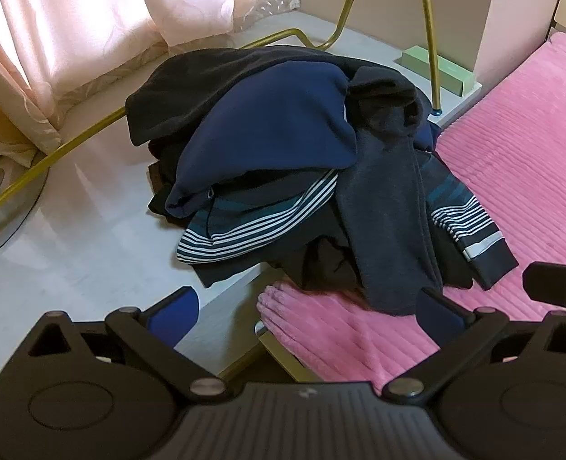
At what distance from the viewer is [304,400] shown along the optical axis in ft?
0.195

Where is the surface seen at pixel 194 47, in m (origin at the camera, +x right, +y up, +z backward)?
(-0.237, 0.465, -0.759)

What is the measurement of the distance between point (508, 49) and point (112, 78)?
113.0 centimetres

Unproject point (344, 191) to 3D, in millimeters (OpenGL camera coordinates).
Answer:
(82, 52, -445)

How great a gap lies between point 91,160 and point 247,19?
57.5 cm

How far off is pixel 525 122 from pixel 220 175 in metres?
0.701

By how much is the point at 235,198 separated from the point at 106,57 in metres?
0.599

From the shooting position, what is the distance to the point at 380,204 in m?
0.461

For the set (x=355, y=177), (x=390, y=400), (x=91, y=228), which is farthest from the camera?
(x=91, y=228)

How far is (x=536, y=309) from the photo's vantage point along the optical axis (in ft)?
1.354

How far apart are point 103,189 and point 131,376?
66.4cm

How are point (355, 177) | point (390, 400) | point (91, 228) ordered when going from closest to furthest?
point (390, 400) < point (355, 177) < point (91, 228)

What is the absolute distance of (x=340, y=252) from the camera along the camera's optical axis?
1.525 ft

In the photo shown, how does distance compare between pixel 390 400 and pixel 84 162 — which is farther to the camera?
pixel 84 162

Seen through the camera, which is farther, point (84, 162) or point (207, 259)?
point (84, 162)

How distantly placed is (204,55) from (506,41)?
799 millimetres

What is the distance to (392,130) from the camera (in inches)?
16.66

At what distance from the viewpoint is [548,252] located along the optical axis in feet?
1.555

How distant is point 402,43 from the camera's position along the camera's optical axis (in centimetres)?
75.0

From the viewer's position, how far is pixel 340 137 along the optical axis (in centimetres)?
40.2

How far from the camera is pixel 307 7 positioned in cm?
85.9

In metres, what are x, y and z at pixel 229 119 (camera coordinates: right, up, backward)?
(-0.072, 0.143, -0.421)
